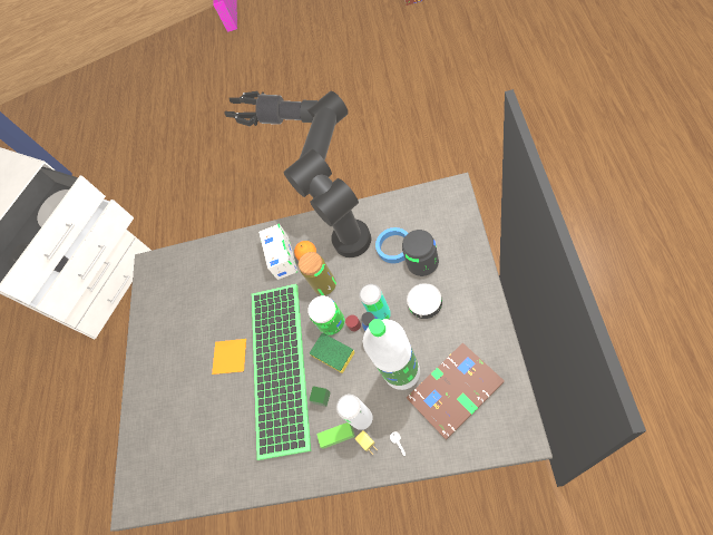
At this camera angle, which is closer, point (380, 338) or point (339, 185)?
point (380, 338)

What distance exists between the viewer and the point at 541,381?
1.631 metres

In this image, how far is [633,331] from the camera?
199.7cm

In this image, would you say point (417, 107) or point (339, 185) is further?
point (417, 107)

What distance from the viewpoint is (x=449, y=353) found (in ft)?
4.034

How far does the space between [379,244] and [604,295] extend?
118.4cm

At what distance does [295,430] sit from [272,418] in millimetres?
69

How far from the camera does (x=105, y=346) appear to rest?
2528mm

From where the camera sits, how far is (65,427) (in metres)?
2.377

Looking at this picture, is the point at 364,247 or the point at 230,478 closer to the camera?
the point at 230,478

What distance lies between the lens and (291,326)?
1.340 m

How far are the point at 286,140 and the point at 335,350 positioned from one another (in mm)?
1860

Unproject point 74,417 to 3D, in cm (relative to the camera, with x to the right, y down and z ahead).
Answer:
(-130.4, 69.2, 239.0)

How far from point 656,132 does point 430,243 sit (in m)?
1.722

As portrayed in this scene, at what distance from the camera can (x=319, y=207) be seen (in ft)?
3.998

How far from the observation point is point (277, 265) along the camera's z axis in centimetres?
137.3

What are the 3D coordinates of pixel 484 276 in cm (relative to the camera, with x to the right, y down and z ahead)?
(32.0, 2.4, 129.7)
